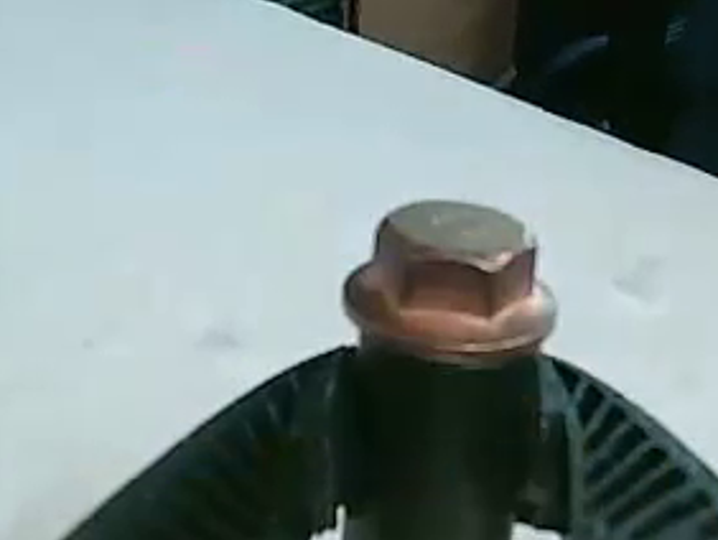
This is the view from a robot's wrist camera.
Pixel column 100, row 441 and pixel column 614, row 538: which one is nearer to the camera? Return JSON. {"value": "pixel column 614, row 538"}
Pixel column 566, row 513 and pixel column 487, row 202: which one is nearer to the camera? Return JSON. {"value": "pixel column 566, row 513"}
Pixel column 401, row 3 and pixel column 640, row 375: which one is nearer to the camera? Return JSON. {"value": "pixel column 640, row 375"}
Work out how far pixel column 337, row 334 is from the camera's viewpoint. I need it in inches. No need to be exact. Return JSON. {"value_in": 14}
